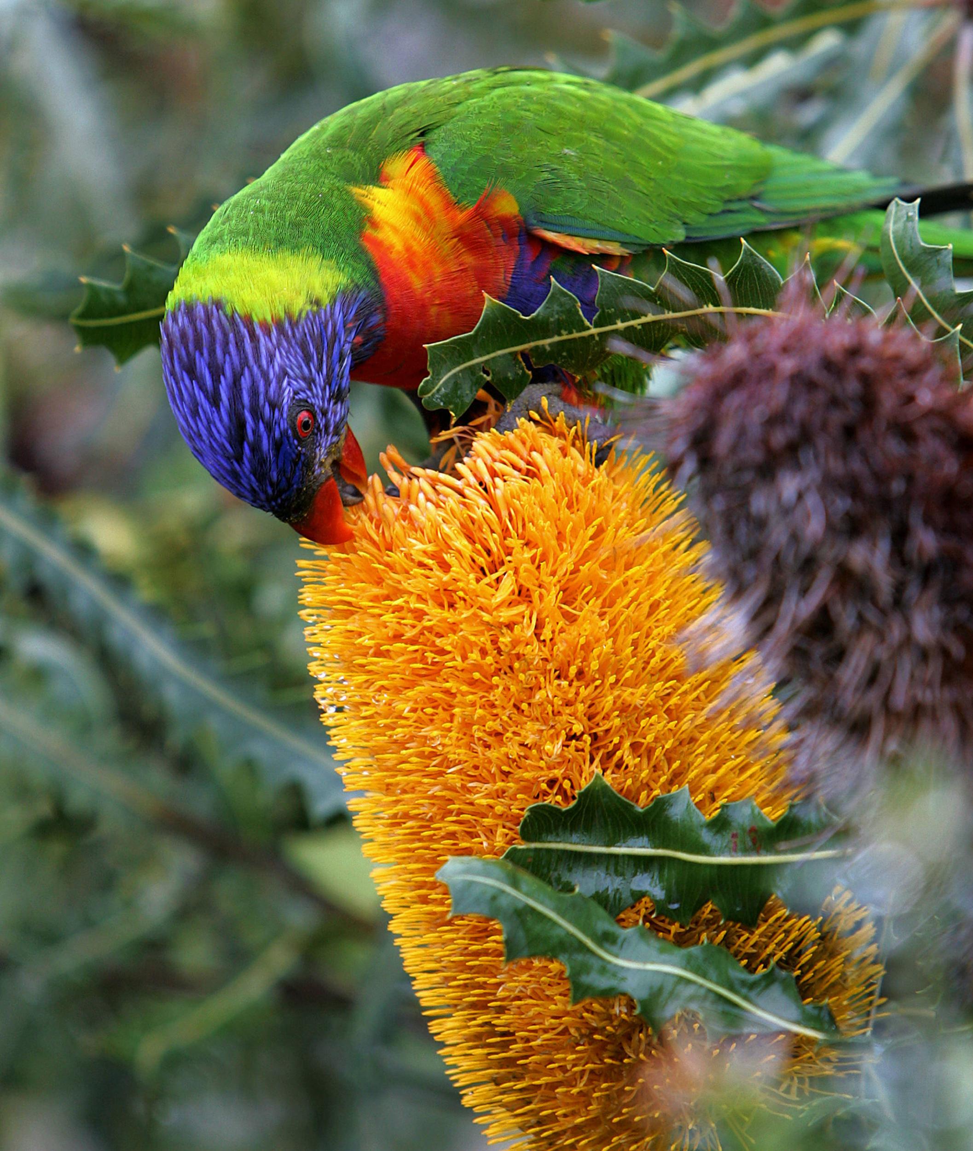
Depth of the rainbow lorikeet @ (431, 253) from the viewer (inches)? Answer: Approx. 14.9in
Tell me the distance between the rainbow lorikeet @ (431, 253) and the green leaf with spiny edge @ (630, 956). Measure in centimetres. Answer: Approx. 17.4cm
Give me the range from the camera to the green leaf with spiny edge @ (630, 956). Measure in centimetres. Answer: Approx. 28.9cm
